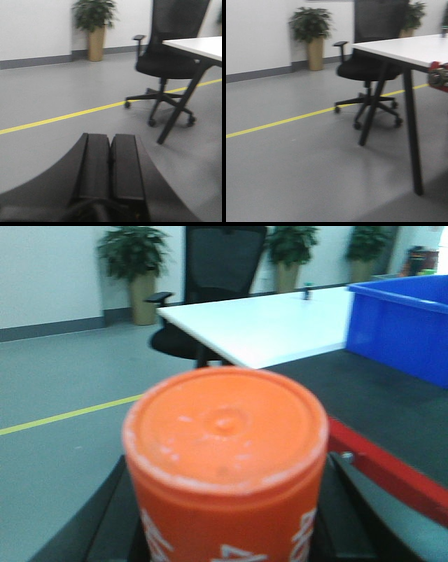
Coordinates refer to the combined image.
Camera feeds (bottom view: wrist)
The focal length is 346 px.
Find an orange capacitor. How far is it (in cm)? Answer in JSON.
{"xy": [225, 457], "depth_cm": 7.0}
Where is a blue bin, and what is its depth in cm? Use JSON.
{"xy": [402, 324], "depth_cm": 75.7}
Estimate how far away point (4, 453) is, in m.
1.840
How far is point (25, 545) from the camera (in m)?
1.351
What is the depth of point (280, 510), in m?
0.068
